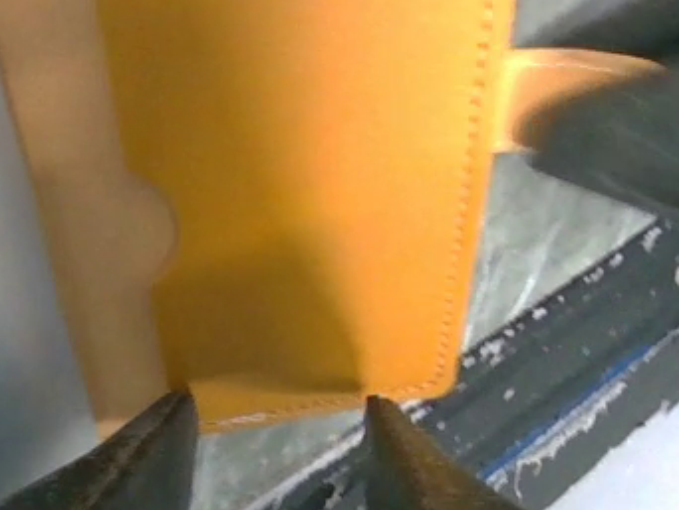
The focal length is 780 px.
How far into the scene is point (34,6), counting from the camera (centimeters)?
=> around 10.7 cm
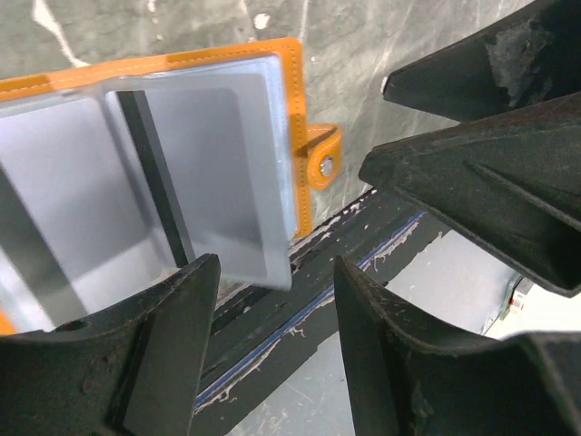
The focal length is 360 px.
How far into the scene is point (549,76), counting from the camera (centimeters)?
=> around 15.9 cm
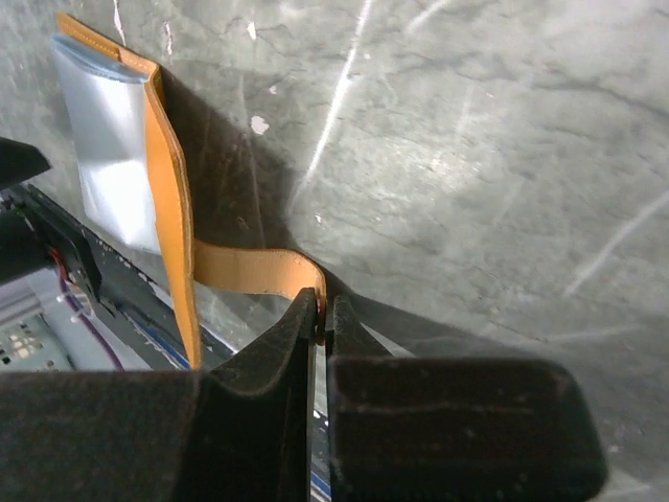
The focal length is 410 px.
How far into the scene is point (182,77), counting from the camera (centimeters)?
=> around 15.7 cm
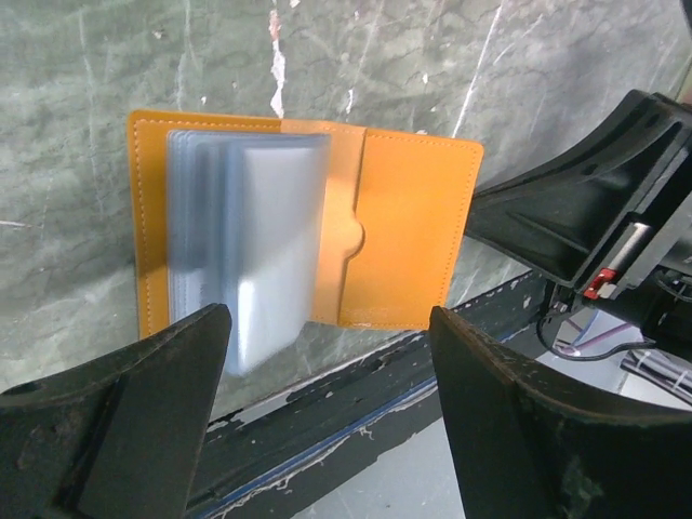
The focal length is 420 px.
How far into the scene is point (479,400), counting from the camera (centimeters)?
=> around 9.4 cm
